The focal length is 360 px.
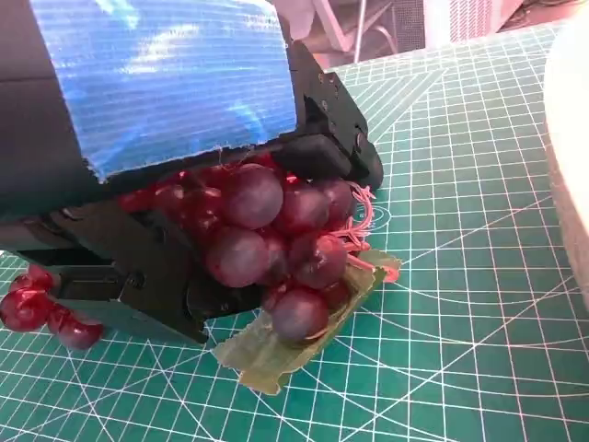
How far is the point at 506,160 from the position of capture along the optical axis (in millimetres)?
160

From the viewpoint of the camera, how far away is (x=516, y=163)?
15.7 centimetres

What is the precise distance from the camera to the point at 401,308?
4.86 inches

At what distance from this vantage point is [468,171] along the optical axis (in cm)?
16.2

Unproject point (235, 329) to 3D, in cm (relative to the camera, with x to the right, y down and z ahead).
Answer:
(-2.2, 4.0, 13.6)

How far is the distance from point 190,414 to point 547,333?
4.44 inches

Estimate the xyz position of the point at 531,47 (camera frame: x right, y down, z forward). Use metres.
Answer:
(0.152, -0.112, 0.228)

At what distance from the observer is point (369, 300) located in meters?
0.129

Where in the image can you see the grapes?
(270, 243)

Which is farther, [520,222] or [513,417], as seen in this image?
[520,222]

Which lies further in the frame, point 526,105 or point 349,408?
point 526,105

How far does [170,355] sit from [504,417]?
111mm

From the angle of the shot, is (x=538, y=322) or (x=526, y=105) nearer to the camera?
(x=538, y=322)

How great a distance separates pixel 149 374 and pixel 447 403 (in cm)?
10.3

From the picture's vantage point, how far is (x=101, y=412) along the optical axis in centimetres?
12.9

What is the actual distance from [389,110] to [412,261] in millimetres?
124

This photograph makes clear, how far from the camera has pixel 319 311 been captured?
0.107 metres

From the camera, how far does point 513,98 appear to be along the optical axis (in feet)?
0.635
